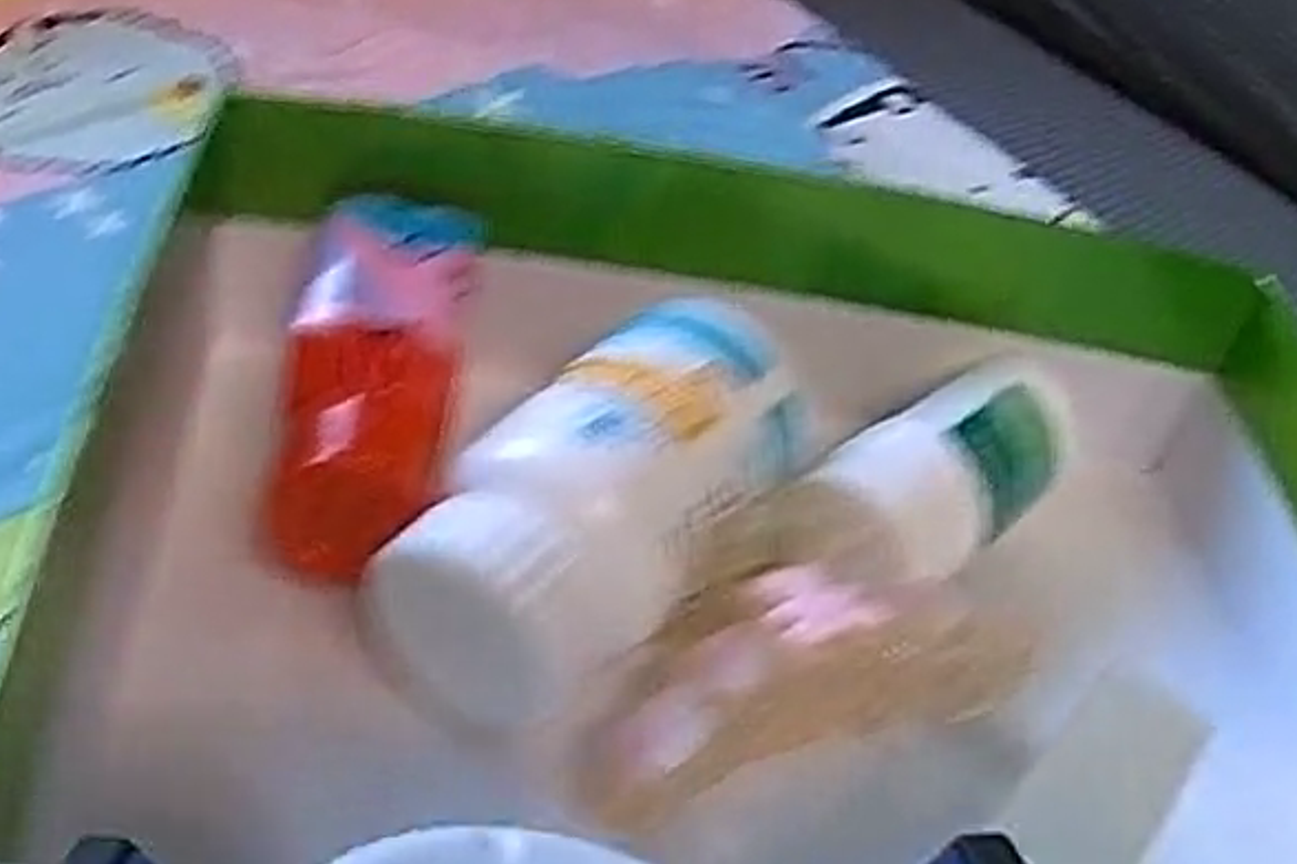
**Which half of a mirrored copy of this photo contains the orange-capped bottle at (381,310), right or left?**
Right.

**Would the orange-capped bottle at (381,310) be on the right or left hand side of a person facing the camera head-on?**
Right.

